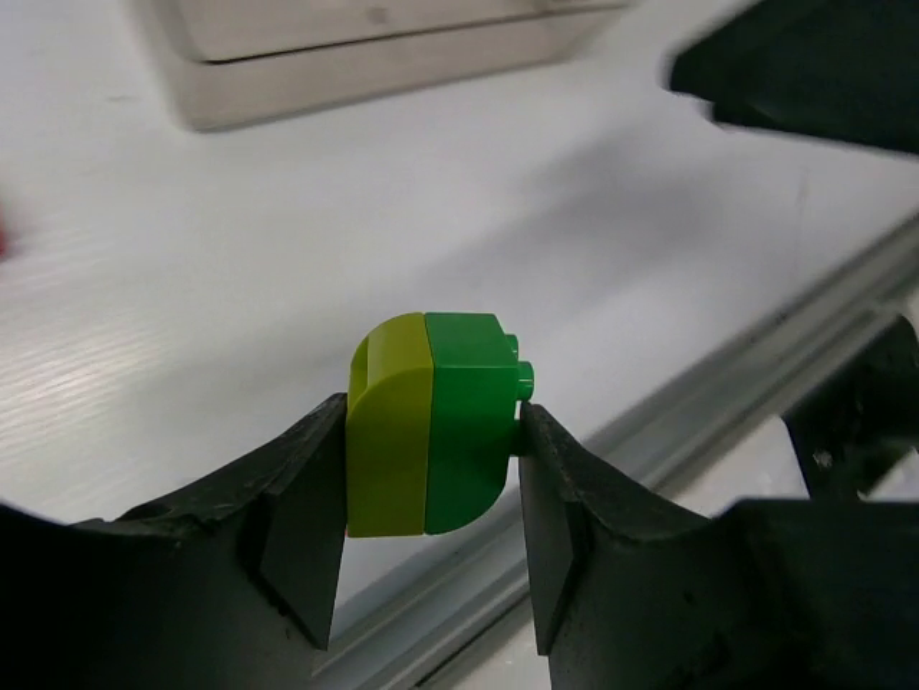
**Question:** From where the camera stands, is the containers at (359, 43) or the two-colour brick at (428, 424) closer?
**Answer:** The two-colour brick is the nearer one.

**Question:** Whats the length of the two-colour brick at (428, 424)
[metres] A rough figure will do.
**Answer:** Looks like 0.06 m.

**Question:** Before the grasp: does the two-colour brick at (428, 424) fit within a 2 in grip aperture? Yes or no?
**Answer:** yes

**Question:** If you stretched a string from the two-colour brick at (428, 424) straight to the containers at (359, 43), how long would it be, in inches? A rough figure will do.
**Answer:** Just about 9 in.

